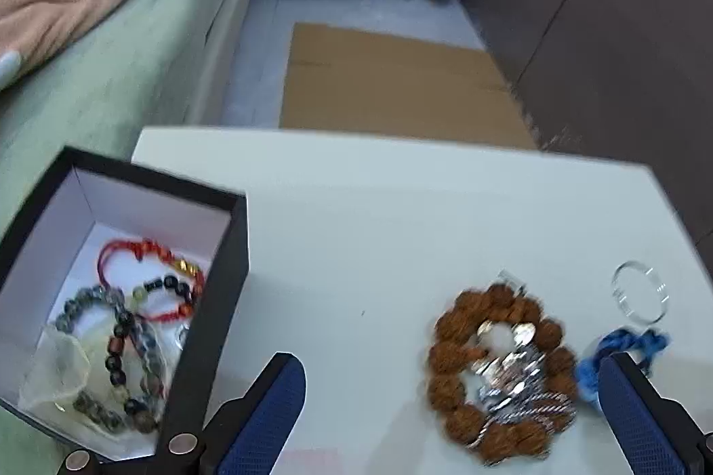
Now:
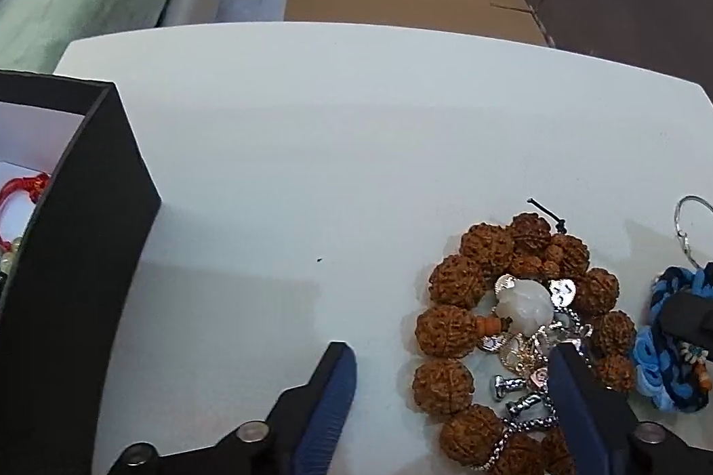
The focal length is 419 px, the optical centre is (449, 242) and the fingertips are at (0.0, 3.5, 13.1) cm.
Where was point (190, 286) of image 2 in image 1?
[248, 328]
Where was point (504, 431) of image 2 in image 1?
[486, 421]
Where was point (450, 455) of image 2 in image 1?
[452, 435]
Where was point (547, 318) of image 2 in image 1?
[513, 348]
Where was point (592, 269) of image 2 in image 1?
[544, 318]
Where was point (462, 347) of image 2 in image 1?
[458, 367]
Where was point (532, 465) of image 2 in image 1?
[505, 440]
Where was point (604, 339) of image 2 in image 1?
[554, 363]
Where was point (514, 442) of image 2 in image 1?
[493, 425]
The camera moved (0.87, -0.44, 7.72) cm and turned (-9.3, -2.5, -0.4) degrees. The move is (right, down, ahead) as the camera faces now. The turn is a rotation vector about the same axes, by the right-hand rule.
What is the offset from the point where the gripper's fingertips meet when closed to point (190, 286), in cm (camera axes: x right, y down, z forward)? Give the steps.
Same point in image 1: (248, 328)
Lens distortion: too large to triangulate
Depth ~ 11.7 cm
Right of the camera ~ -8.5 cm
Down from the camera ~ 1.5 cm
From the fingertips = (right, down, depth) - fingertips = (-8.5, 1.5, 11.7) - (0.0, 3.5, 13.1) = (-8.5, -2.0, -1.4) cm
Between the fingers? no
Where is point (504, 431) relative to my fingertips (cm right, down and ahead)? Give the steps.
Same point in image 1: (486, 421)
Lens distortion: significant, but it mostly cancels in the depth
With the camera's turn undone = (486, 421) rotated by (9.3, 2.5, 0.4) degrees = (501, 346)
Parallax in y = 346 - 431 = -85 px
Pixels from centre = 346 - 242 = 104 px
Depth = (focal length * move down - pixels from centre * move ahead) / parallax = (419 * (-0.44) - 104 * 7.72) / (-85) = (-184.36 - 802.88) / (-85) = -987.24 / (-85) = 11.6 cm
Right of the camera ~ 1.7 cm
Down from the camera ~ 5.7 cm
From the fingertips = (right, down, depth) - fingertips = (1.7, 5.7, 11.6) - (0.0, 3.5, 13.1) = (1.7, 2.2, -1.5) cm
Between the fingers? maybe
